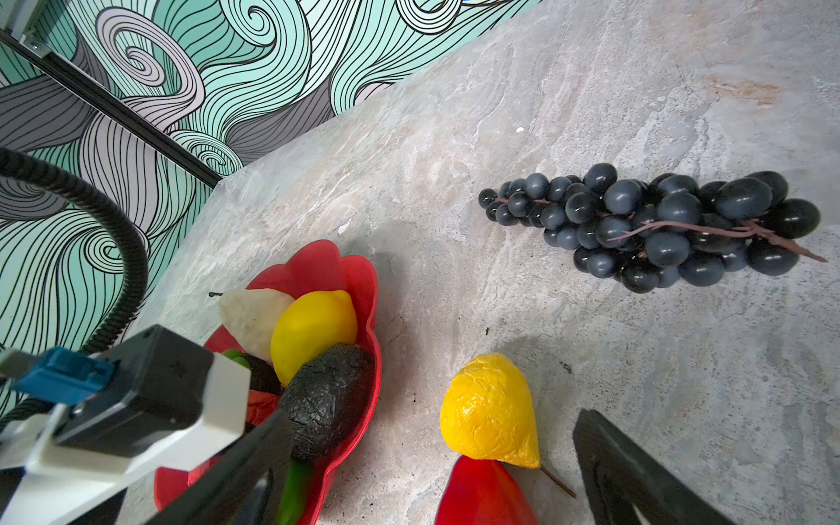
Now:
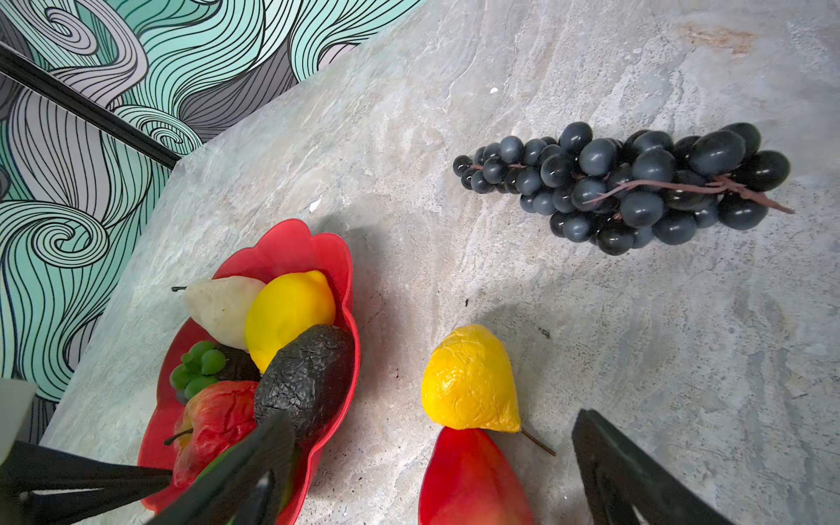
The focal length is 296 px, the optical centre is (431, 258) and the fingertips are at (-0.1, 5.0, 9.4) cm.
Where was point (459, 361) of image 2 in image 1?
[480, 387]
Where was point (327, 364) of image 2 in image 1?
[348, 382]
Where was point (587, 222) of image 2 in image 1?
[611, 259]
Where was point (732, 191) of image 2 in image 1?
[760, 237]
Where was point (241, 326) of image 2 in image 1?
[268, 338]
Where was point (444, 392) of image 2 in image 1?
[463, 419]
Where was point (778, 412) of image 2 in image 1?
[819, 471]
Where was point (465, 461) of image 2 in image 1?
[481, 494]
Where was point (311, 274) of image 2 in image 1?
[337, 294]
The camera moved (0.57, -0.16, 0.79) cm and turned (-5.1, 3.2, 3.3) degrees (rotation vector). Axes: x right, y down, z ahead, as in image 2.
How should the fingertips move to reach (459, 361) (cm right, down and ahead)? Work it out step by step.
In image 1: (480, 387)
Lens distortion: small
Without the rotation = (480, 387) rotated by (5.1, -3.2, -3.3) degrees = (468, 353)
Shift in x = 468 - 459 = 9 px, too small to triangulate
Depth: about 15.7 cm
Right of the camera: about 1.5 cm
Down from the camera: about 5.1 cm
Offset = (right, down, depth) - fingertips = (1.5, 5.1, 15.7) - (-0.1, 5.0, 9.4) = (1.6, 0.1, 6.3) cm
If I closed now, would that point be between the fingertips? no
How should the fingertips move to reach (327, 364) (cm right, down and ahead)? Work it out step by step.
In image 1: (348, 382)
Lens distortion: small
Without the rotation = (348, 382) rotated by (5.1, -3.2, -3.3) degrees = (339, 359)
Shift in x = 339 - 327 = 12 px
Pixels from centre = 339 - 431 = -92 px
Depth = (focal length * move right - pixels from centre * move ahead) / shift = (296 * 0.57 - (-92) * 0.79) / 12 = (168.72 - (-72.68)) / 12 = 241.4 / 12 = 20.1 cm
Right of the camera: about -7.1 cm
Down from the camera: about 6.8 cm
Offset = (right, down, depth) - fingertips = (-7.1, 6.8, 20.1) - (-0.1, 5.0, 9.4) = (-7.0, 1.8, 10.7) cm
If I closed now, would that point be between the fingertips? no
